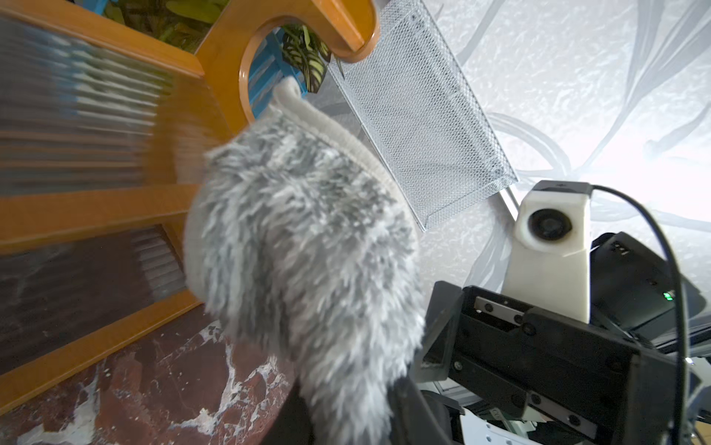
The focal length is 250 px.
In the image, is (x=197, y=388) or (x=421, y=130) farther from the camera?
(x=421, y=130)

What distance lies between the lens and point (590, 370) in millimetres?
141

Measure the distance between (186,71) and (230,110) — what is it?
4.4 cm

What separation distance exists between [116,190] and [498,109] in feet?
1.91

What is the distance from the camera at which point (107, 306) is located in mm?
227

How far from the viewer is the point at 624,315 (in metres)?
0.18

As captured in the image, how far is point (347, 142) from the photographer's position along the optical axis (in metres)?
0.07

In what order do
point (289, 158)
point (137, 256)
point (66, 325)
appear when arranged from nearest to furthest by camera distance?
1. point (289, 158)
2. point (66, 325)
3. point (137, 256)

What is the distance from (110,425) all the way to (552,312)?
0.34 meters

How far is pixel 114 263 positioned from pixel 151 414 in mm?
136

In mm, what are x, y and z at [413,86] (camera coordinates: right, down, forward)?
(121, -256, 505)

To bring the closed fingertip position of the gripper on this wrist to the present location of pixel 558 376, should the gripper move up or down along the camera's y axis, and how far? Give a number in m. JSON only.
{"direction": "down", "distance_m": 0.038}

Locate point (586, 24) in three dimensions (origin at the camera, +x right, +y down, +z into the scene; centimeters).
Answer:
(39.6, -31.4, 42.3)

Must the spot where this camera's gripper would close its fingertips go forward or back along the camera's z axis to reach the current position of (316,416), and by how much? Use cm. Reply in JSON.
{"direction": "back", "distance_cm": 4.2}

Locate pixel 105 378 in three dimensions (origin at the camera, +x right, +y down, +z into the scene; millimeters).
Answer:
(-207, 122, 206)

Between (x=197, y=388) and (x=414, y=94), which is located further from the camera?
(x=414, y=94)

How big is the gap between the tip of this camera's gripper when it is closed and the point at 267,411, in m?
0.28

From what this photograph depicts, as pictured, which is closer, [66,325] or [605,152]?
[66,325]

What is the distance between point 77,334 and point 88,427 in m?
0.07

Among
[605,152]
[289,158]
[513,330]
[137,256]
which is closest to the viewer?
[289,158]

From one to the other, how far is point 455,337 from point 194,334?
0.27 meters

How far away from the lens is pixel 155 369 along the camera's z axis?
0.768 feet

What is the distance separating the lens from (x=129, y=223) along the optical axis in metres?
0.13

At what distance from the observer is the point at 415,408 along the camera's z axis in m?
0.06

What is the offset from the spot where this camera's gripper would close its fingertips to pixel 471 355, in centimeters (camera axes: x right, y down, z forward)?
(8.7, 4.3, 9.0)

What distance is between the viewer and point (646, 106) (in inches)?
16.86

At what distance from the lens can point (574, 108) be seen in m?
0.46
